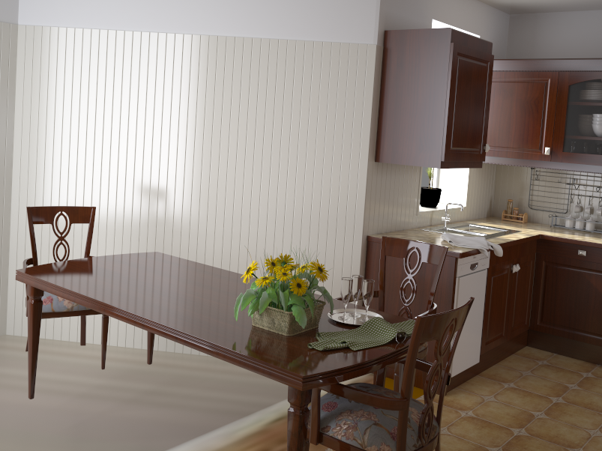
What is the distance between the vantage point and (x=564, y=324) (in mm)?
4525

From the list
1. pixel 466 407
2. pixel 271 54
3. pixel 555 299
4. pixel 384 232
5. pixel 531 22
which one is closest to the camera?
pixel 466 407

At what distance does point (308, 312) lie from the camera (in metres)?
2.23

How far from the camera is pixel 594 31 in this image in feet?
15.6

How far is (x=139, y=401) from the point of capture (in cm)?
346

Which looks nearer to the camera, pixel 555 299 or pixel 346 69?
pixel 346 69

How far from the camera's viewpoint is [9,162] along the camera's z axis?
4.15 metres

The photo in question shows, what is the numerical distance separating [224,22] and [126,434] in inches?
91.1

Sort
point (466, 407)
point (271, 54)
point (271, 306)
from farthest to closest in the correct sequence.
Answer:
point (271, 54)
point (466, 407)
point (271, 306)

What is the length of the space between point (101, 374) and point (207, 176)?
1.26 metres

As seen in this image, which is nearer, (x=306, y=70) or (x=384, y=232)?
(x=306, y=70)

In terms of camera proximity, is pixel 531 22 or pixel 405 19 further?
pixel 531 22

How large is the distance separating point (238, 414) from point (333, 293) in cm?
97

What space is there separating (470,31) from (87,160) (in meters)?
2.79

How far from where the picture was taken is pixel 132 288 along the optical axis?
2.65 meters

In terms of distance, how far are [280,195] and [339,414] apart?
206 cm

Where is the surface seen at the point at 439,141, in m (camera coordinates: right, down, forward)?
(0.77, -0.47, 3.65)

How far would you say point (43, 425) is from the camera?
3151mm

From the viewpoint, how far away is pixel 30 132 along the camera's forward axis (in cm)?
412

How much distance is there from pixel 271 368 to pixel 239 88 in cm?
235

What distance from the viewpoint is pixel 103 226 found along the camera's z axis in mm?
4139

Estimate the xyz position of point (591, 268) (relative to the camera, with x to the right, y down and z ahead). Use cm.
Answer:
(192, 28, 438)

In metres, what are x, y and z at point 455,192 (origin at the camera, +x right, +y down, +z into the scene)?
(1.18, -0.25, 5.02)
